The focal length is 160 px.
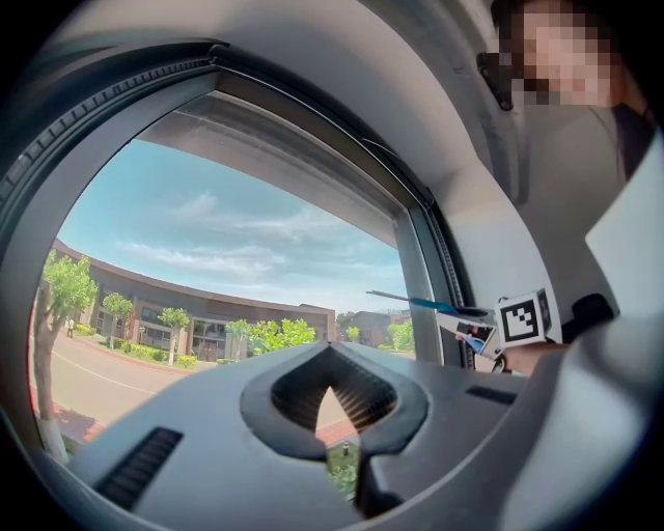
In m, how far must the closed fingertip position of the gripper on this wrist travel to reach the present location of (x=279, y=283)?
0.240

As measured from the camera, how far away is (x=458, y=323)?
0.216 metres

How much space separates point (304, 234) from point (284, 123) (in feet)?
0.995

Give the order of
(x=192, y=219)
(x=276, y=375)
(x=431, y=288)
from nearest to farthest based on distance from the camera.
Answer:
1. (x=276, y=375)
2. (x=192, y=219)
3. (x=431, y=288)

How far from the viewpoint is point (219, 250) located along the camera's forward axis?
0.268 metres

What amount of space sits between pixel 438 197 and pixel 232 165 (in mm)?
736

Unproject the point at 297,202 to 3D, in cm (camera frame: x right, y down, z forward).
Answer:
(-8.9, -16.8, 39.4)

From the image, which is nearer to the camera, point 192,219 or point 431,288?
point 192,219

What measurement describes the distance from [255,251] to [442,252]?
1.822ft

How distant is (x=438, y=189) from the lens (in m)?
0.555

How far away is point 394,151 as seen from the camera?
45.2 cm

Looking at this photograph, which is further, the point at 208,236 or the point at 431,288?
the point at 431,288

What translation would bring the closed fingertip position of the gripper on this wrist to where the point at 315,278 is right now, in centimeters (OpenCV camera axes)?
(-4.3, -2.3, 25.8)

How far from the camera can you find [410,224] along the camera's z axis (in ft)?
1.899

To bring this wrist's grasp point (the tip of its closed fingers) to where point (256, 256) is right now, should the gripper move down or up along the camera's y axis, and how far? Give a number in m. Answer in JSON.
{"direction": "up", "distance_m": 0.073}

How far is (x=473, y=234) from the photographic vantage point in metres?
0.424

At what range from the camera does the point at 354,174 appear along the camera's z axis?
47.2cm

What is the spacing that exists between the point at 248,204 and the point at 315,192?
198mm

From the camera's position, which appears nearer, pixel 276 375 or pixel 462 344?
pixel 276 375

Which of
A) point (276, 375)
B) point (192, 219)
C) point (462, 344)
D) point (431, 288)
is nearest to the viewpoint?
point (276, 375)

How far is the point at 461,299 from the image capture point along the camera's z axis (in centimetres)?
38.5

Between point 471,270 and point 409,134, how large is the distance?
490 millimetres

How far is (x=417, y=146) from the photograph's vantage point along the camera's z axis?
42.3cm

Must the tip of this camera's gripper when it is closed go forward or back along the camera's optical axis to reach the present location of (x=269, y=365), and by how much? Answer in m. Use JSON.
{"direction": "back", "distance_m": 0.040}

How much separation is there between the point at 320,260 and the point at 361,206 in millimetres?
279

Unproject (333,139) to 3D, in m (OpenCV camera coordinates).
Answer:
(0.008, -0.346, 0.358)

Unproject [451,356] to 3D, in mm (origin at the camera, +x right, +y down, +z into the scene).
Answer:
(355, 265, 351)
